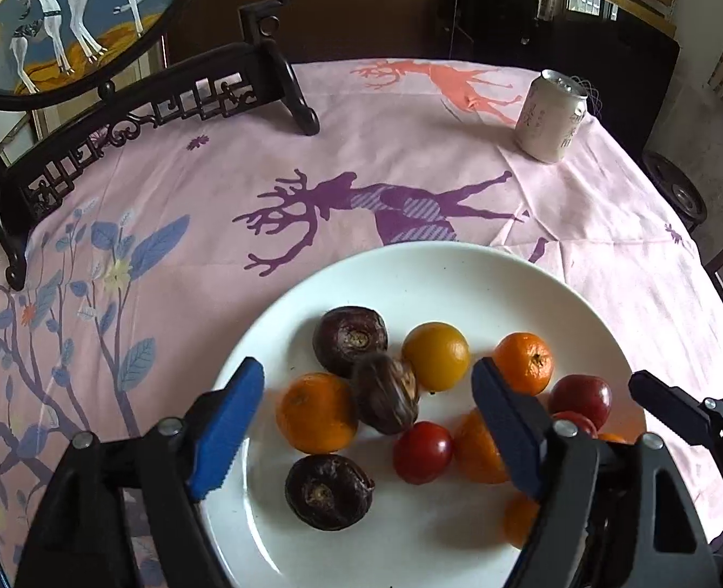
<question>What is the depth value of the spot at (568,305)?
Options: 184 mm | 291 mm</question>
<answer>184 mm</answer>
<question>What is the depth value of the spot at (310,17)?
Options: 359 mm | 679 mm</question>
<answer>679 mm</answer>
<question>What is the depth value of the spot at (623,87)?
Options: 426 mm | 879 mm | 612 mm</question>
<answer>879 mm</answer>
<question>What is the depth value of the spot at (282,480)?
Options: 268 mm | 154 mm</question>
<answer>154 mm</answer>
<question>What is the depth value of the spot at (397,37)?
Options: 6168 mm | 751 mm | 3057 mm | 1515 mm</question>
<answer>751 mm</answer>
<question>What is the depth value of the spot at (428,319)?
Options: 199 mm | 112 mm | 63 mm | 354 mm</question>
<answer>199 mm</answer>
